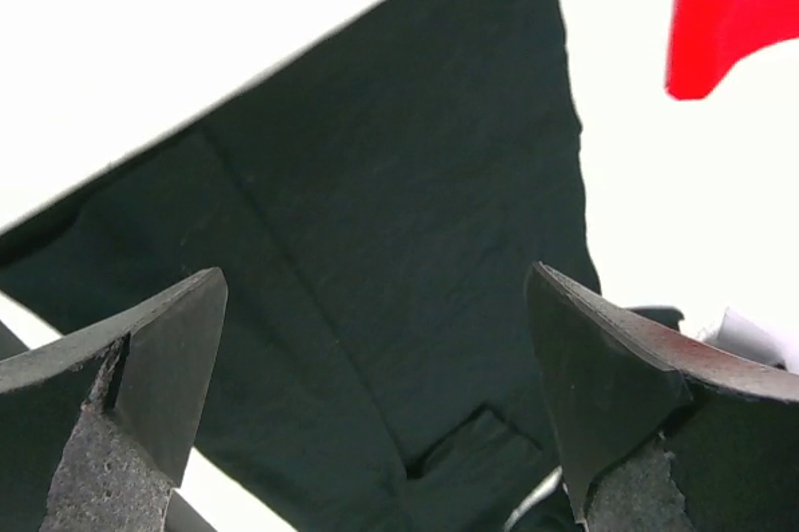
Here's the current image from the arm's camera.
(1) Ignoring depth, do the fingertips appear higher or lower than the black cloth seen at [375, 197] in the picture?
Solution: Lower.
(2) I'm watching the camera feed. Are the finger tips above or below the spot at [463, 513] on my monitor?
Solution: Above.
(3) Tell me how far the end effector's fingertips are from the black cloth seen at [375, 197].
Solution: Approx. 0.205m.
